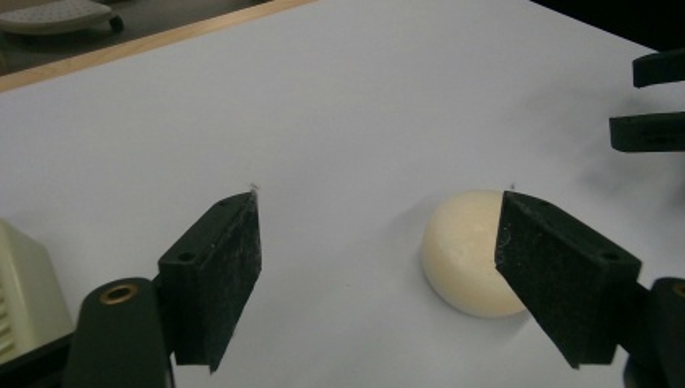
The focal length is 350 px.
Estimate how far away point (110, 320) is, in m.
0.06
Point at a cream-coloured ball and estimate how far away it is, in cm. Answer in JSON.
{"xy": [464, 278], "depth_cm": 16.7}
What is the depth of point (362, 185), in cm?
24.1
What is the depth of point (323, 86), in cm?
31.0
